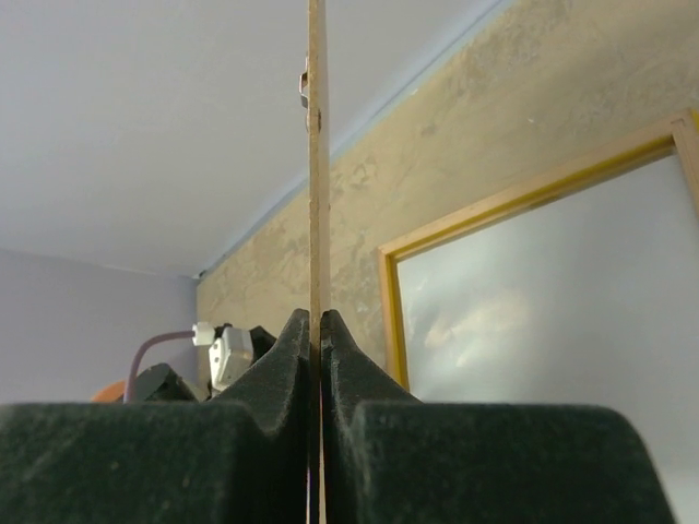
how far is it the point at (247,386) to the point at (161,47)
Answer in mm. ~561 millimetres
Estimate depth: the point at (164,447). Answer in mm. ~31 millimetres
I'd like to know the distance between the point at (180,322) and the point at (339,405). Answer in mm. ~1071 millimetres
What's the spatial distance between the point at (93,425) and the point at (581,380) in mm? ~434 millimetres
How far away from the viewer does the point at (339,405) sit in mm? ~75 millimetres
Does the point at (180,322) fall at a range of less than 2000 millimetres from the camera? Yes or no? Yes
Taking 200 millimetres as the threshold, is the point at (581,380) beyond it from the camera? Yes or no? Yes
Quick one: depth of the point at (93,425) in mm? ~32 millimetres
